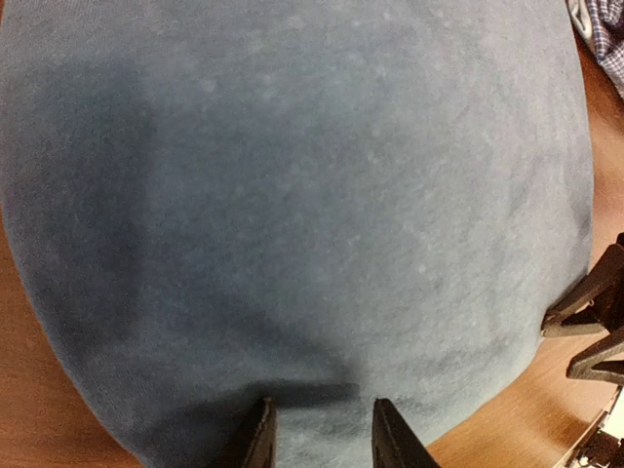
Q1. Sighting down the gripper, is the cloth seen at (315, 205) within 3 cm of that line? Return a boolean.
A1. false

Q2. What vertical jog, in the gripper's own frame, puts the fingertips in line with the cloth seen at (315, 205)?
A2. 6.0 cm up

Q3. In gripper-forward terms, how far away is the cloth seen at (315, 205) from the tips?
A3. roughly 2.1 cm

